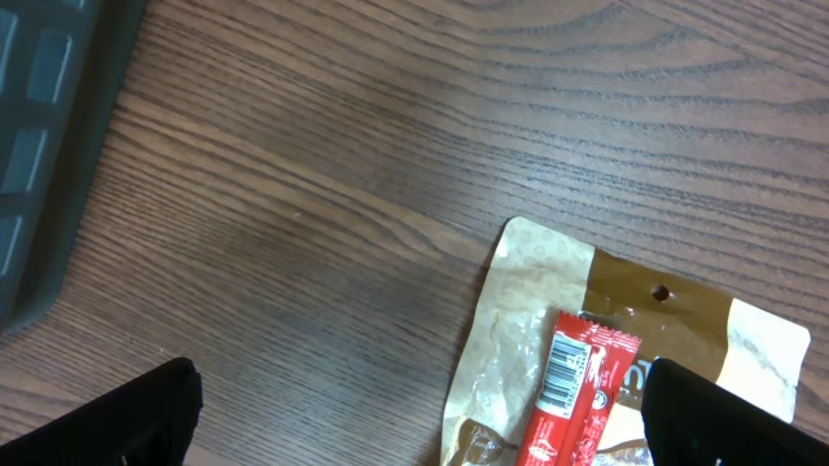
(1) Give me the fingertip distance to the red wrapper at [591, 350].
[A] 4.9 centimetres
[B] 10.6 centimetres
Solution: B
(2) On which side, left or right, of the fingers is the brown snack pouch at [551, 277]?
[A] left
[B] right
Solution: B
(3) What distance separates the brown snack pouch at [551, 277] from the camera?
[A] 64.9 centimetres
[B] 19.2 centimetres
[C] 35.4 centimetres
[D] 10.5 centimetres
Solution: B
